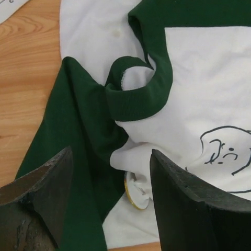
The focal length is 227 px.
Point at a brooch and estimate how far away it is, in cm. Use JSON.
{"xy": [133, 192], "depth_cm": 22.0}
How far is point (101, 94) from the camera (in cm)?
23.6
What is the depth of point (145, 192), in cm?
22.4
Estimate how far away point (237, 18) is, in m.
0.268
